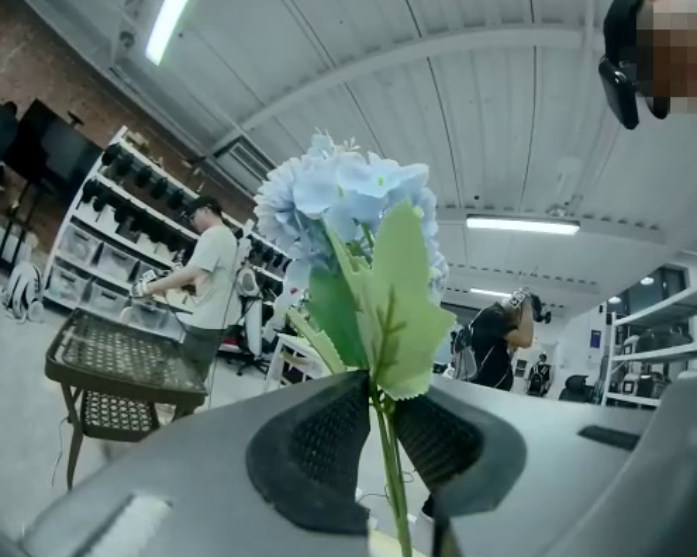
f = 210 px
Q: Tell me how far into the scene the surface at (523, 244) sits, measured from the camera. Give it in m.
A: roughly 2.48 m
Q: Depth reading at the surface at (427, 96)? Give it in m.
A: roughly 1.28 m
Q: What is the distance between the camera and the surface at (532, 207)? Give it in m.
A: roughly 1.81 m
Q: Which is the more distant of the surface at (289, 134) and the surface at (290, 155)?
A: the surface at (290, 155)
